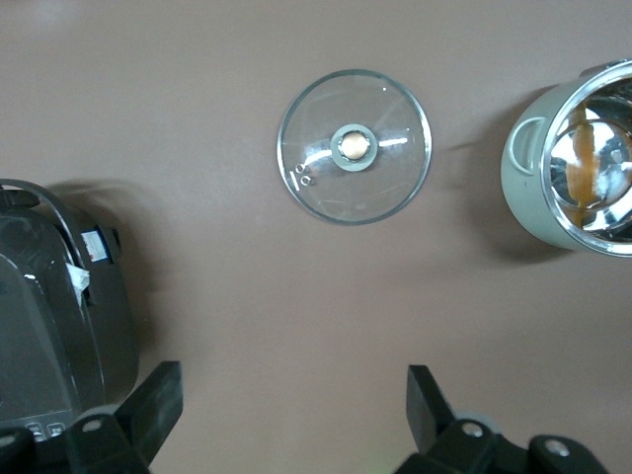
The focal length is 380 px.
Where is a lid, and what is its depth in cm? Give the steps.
Pixel: (354, 145)
Edges: (300, 202), (409, 93)
Size in the image = sqrt((409 - 300)**2 + (202 - 93)**2) = 154 px
Physical size ~ 24.0 cm
Distance = focal length * physical size / size in the image = 380 * 24.0 / 154 = 59.2 cm
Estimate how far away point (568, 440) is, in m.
0.099
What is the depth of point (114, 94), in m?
0.614
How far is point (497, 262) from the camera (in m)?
0.620
